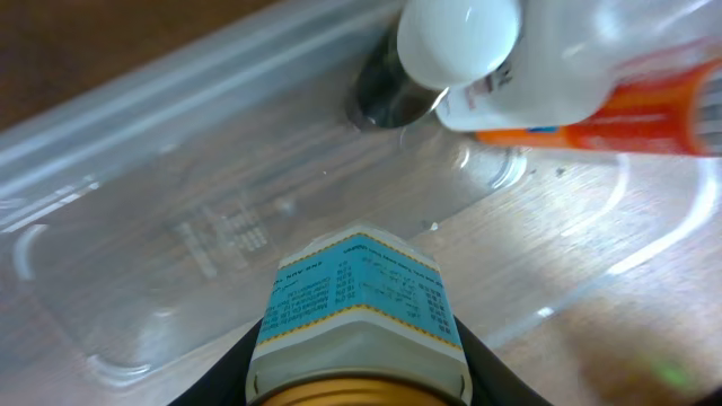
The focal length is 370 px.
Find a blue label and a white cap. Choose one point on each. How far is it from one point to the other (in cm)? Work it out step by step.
Blue label: at (357, 275), depth ~ 7.4 cm
White cap: at (457, 33), depth ~ 9.9 cm
Offset in the image plane ~ 6.7 cm
Depth offset = 9.9 - 7.4 = 2.5 cm
Straight-line distance = sqrt(offset in the image plane**2 + depth offset**2) = sqrt(6.7**2 + 2.5**2) = 7.2 cm
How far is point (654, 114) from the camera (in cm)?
12.1
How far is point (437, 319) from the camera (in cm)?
7.5
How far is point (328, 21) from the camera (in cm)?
19.9
